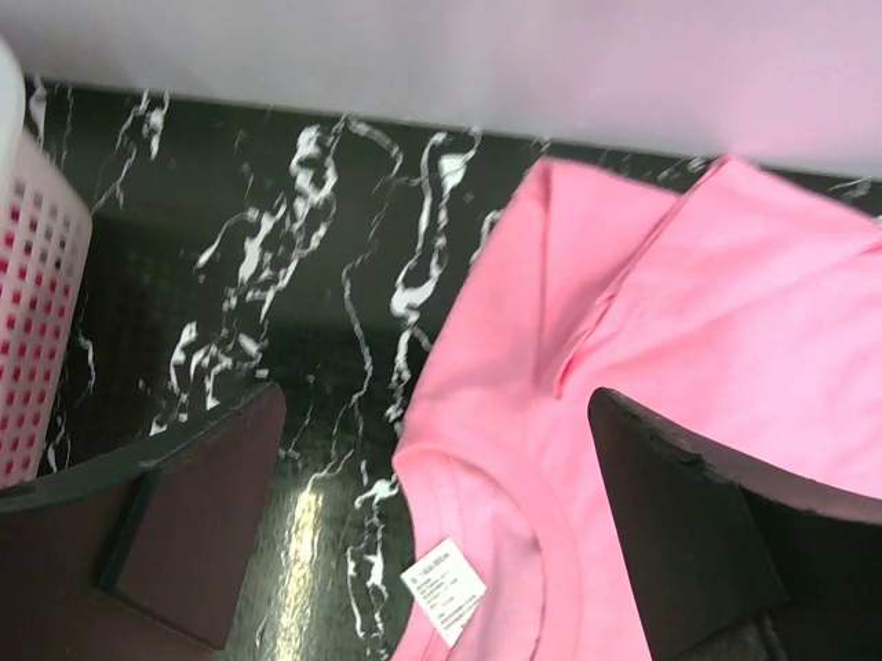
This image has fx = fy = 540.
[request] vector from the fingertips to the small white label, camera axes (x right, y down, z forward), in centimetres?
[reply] [0.3, 10.4, 11.4]
